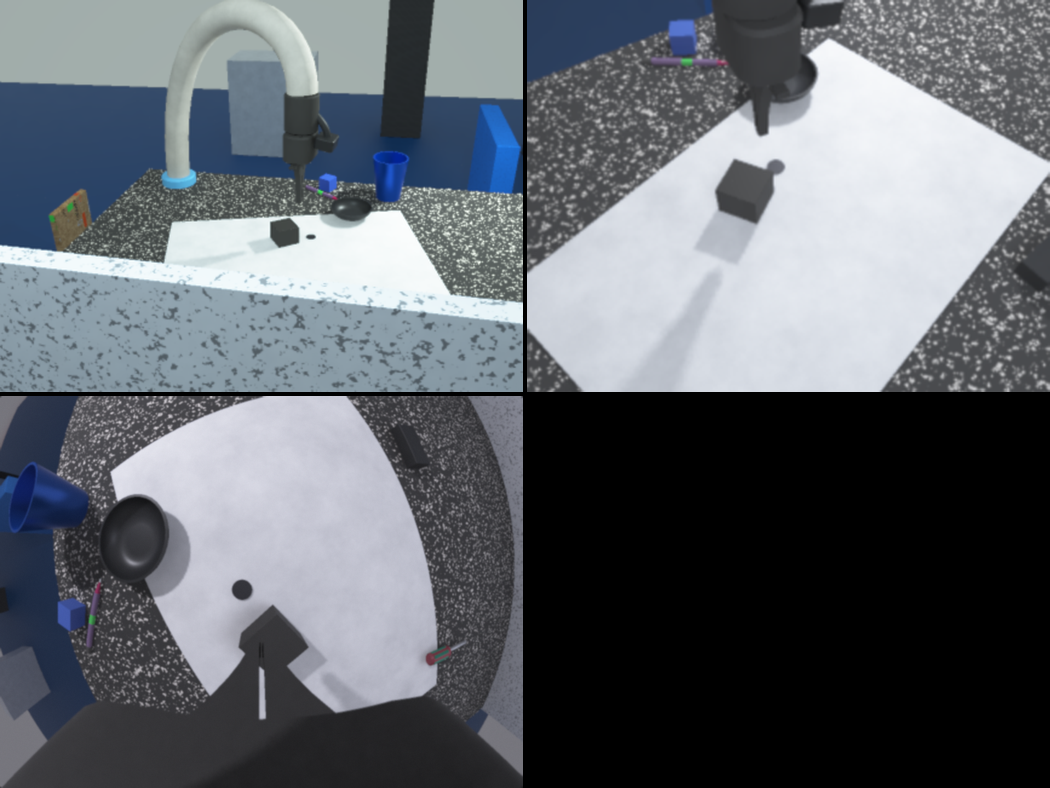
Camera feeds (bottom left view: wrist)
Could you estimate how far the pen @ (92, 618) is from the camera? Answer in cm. 20.8 cm
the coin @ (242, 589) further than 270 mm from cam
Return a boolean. false
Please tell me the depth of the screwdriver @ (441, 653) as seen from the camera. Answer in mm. 218 mm
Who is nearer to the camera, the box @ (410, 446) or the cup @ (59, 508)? the cup
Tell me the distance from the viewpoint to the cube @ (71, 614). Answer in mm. 184 mm
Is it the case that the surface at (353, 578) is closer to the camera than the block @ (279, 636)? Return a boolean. false
